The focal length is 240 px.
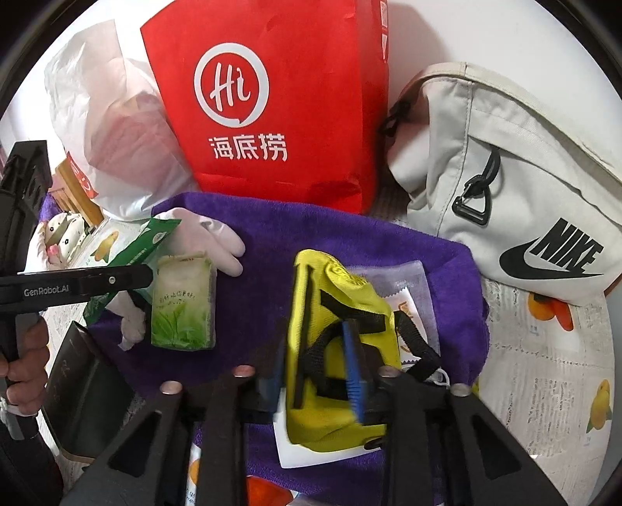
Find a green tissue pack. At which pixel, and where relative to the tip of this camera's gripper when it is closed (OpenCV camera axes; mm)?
(182,307), offset (-105, -3, 34)

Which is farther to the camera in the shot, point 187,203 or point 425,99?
point 187,203

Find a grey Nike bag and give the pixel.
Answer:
(524, 194)

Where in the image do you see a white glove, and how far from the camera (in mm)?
(202, 237), 205 mm

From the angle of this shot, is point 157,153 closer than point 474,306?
No

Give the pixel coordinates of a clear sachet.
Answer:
(404, 283)

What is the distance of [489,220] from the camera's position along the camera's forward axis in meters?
0.152

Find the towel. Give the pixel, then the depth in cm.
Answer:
(331, 230), 21.9 cm

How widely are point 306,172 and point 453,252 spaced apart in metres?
0.145

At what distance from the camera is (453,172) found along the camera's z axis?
0.163m

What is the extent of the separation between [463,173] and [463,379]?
152mm

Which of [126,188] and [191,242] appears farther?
[126,188]

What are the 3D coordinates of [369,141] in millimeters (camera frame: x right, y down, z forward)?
(46, -105, 182)

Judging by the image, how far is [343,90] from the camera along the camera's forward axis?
0.136 metres

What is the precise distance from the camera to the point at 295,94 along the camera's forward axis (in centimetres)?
14.8

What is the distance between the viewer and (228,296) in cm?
20.7

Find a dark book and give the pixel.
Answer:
(85, 385)

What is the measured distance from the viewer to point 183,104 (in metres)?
0.181

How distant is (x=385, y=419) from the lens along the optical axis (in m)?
0.064

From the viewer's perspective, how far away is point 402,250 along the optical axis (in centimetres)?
19.6

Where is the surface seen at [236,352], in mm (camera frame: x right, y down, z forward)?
(-63, 70, 175)

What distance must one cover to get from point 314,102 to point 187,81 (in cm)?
13.5

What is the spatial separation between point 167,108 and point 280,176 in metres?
0.168
